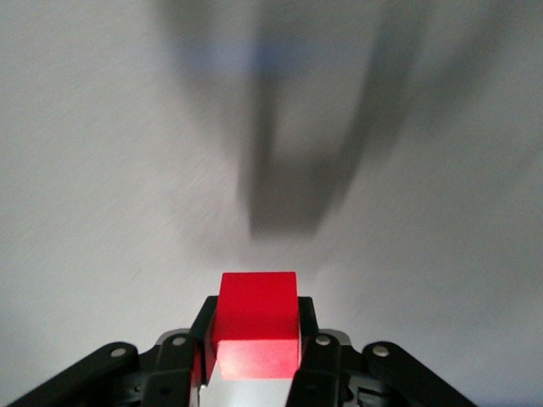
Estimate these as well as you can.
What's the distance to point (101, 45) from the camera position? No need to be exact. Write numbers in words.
Twelve centimetres
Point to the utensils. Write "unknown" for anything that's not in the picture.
unknown
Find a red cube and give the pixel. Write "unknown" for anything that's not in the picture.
(259, 326)
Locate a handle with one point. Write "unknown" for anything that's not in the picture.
unknown
